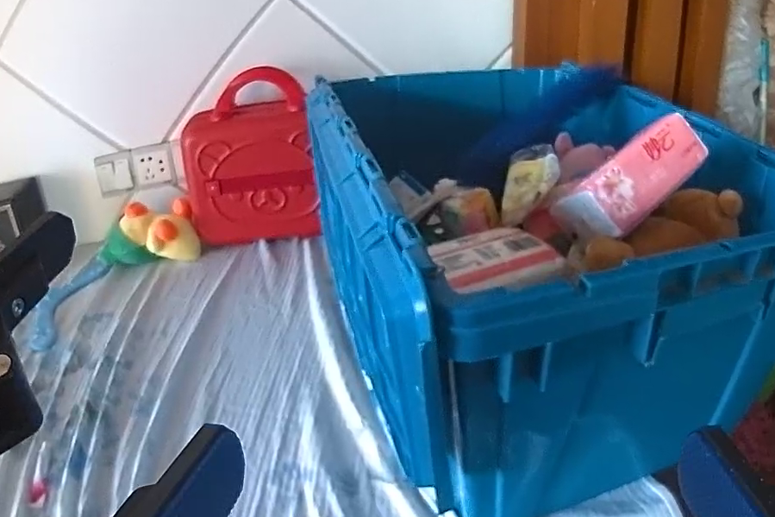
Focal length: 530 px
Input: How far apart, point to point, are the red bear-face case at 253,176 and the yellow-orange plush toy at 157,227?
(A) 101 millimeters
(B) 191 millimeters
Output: B
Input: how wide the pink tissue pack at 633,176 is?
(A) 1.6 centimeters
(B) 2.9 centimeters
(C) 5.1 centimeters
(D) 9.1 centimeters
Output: C
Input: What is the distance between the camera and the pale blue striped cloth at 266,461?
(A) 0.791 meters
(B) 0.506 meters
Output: B
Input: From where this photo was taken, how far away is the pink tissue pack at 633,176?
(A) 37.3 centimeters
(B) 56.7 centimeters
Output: A
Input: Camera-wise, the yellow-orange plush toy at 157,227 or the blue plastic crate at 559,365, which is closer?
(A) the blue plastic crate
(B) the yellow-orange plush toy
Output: A
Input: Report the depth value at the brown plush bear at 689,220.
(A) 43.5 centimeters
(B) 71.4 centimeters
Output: A
